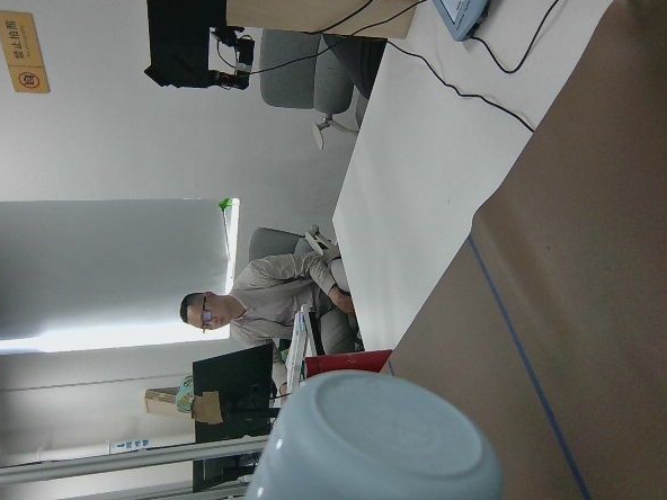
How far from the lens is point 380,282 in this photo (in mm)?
1355

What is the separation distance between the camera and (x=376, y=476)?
117mm

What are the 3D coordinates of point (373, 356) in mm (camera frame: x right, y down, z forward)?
(96, 255, 1256)

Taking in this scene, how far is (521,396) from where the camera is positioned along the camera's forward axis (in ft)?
2.106

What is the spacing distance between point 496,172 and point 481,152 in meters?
0.056

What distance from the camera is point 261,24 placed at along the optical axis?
1.065 m

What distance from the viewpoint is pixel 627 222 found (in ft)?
1.568

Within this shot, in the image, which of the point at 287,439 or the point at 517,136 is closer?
the point at 287,439

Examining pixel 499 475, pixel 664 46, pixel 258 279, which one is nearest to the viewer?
pixel 499 475

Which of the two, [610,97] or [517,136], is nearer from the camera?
[610,97]

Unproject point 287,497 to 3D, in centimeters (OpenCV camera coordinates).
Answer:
(-1.1, 5.8, 12.4)

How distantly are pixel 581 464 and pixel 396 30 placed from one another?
92.6 cm

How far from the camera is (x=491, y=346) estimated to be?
2.292ft

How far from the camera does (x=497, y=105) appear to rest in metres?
0.838

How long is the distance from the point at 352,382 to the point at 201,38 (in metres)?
1.072

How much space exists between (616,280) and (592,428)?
6.18 inches

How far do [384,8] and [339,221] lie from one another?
2.380 ft

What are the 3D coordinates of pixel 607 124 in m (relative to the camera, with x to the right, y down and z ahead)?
(0.260, -0.119, 0.493)

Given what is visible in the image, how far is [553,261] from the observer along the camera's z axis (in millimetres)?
574

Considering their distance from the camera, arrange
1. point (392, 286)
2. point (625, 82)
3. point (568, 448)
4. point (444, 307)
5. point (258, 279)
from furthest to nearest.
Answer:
point (258, 279), point (392, 286), point (444, 307), point (568, 448), point (625, 82)

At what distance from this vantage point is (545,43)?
0.722 m

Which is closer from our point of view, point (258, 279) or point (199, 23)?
point (199, 23)

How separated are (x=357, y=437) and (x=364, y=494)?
1.4 centimetres
